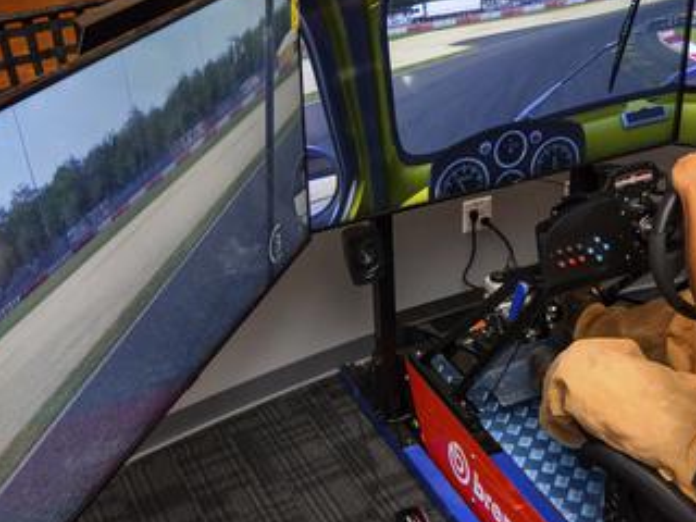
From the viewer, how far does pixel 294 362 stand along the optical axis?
11.1 feet

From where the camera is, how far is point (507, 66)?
2393mm

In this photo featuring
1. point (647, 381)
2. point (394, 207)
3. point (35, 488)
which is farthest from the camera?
point (394, 207)

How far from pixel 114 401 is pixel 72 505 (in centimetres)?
19

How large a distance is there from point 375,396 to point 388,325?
0.32 m

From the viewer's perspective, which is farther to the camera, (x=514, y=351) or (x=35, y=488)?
(x=514, y=351)

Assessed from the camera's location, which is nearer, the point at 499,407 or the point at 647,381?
the point at 647,381

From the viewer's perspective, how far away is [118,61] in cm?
155

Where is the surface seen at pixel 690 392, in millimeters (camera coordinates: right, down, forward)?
(744, 283, 1938)

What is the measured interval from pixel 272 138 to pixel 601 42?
101cm

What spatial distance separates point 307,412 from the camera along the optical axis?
3300mm

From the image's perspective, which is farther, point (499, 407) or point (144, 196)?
point (499, 407)

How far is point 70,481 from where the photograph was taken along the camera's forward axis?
1696 mm

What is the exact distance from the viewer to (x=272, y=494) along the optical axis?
2958 mm

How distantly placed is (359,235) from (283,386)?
0.92 m

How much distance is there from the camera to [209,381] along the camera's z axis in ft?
10.5

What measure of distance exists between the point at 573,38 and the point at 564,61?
7 cm

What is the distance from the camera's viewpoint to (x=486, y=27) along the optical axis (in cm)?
232

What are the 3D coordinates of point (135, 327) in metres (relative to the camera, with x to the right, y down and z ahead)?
(-0.39, 0.12, 1.79)

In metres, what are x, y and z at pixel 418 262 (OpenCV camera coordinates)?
(0.28, 0.00, 3.44)

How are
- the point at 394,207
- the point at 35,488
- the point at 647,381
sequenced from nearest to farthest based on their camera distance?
the point at 35,488 → the point at 647,381 → the point at 394,207

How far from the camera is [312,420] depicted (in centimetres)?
326

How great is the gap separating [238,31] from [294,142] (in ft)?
1.30
